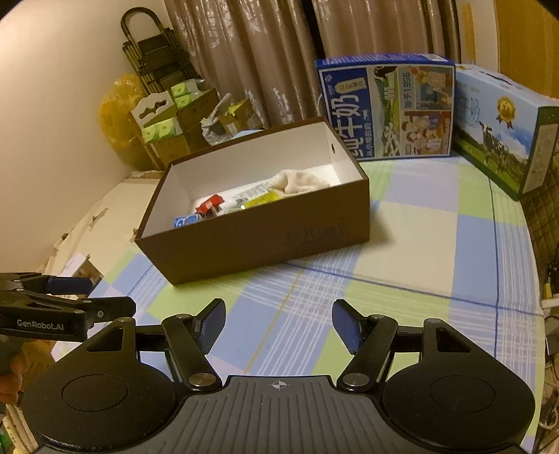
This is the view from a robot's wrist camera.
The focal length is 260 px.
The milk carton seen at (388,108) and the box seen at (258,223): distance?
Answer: They're about 35.1 centimetres apart.
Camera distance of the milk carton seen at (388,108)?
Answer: Its depth is about 43.4 centimetres.
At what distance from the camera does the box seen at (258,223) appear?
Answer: Roughly 34.3 centimetres.
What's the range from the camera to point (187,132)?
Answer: Looks like 120.2 centimetres.
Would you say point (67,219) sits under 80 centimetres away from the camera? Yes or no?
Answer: no
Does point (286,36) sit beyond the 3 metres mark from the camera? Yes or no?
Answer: no
